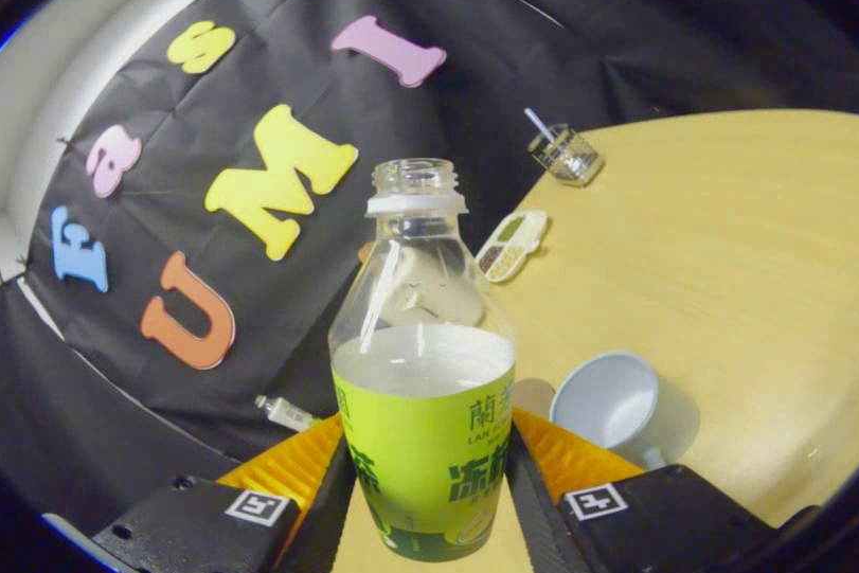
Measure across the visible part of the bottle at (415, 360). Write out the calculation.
Actual size ≈ 5.8 cm
Edges: (333, 372), (515, 347)
Size in the image = sqrt((515 - 333)^2 + (372 - 347)^2) = 184 px
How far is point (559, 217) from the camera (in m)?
0.571
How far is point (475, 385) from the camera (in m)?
0.093
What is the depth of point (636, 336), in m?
0.289
